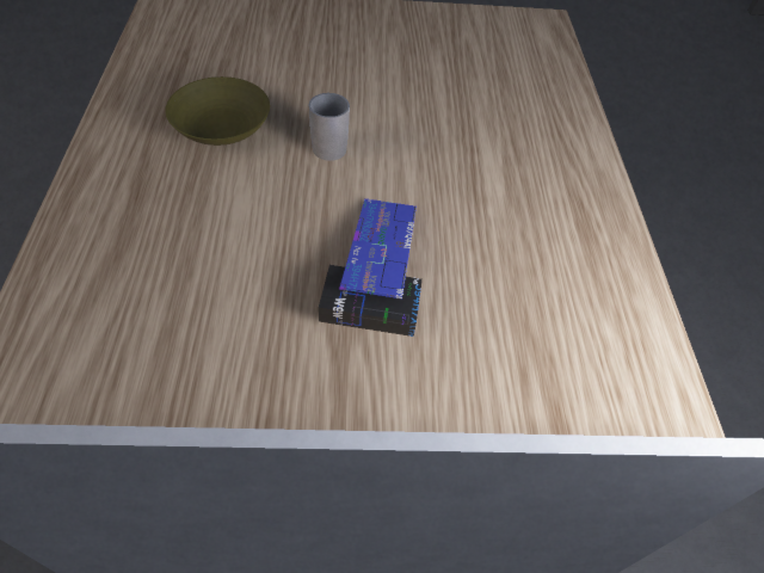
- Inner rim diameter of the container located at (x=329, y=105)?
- 59 mm.
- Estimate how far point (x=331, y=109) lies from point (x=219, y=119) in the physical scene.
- 211 mm.
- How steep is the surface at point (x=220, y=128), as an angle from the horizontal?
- 0 deg.
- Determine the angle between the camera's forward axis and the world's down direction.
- 37 deg.
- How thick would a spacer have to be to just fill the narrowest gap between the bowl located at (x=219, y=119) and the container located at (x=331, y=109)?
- 77 mm.
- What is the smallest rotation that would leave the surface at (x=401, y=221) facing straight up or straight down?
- 12 deg.
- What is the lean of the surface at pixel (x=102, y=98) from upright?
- 90 deg.
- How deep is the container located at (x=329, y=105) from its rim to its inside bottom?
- 82 mm.
